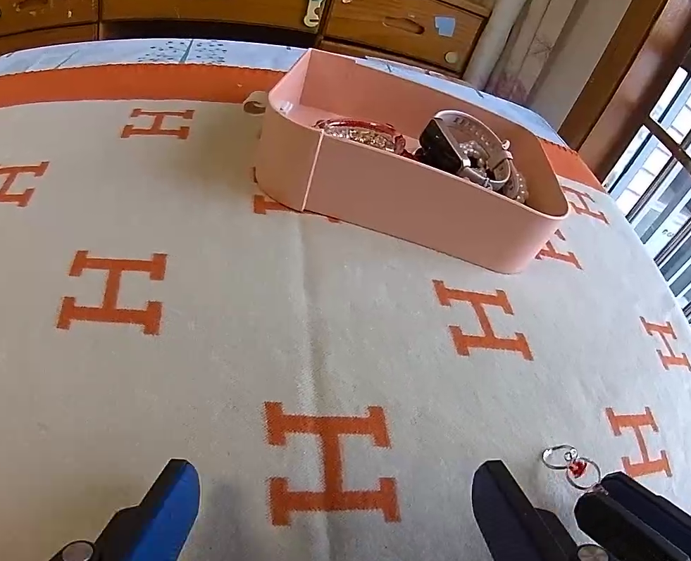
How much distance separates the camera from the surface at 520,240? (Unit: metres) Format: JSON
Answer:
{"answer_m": 0.220}
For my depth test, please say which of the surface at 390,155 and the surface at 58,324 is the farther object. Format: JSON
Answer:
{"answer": "surface at 390,155"}
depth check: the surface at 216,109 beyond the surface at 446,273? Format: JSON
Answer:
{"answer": true}
